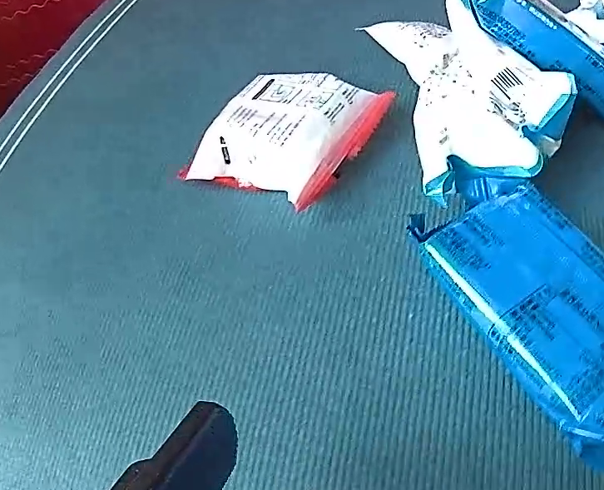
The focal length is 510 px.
Measure the straight-line distance from point [482, 269] to point [310, 136]. Give it in centimeters. No need to be exact. 8cm
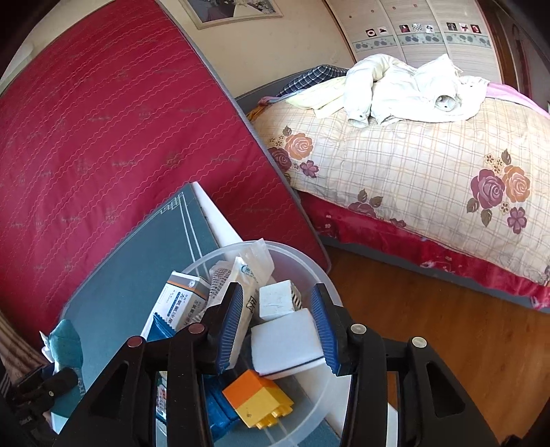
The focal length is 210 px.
Measure the straight-line distance from point [408, 327] to point [402, 346]. Give it in centimeters. No need to be exact. 82cm
